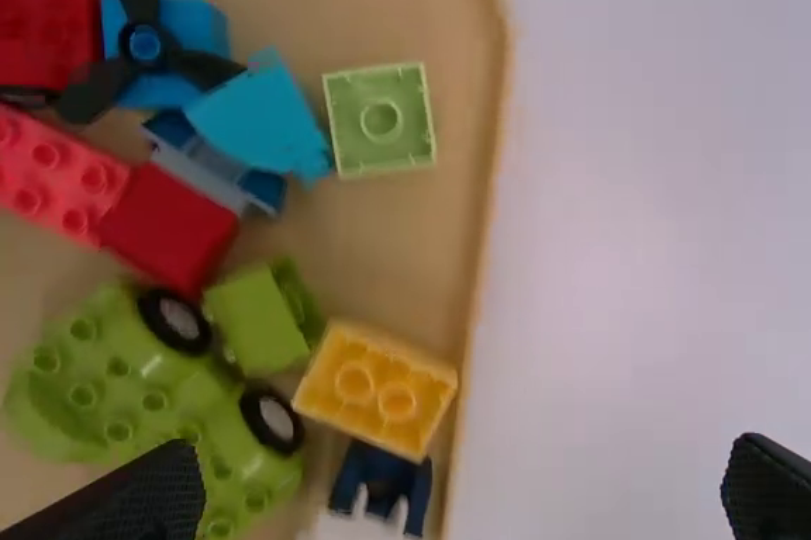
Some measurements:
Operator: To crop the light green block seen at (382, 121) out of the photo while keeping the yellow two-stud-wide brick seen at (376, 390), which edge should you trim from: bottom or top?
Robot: top
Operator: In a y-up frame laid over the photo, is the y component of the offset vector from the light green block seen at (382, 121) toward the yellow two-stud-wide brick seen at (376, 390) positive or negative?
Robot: negative
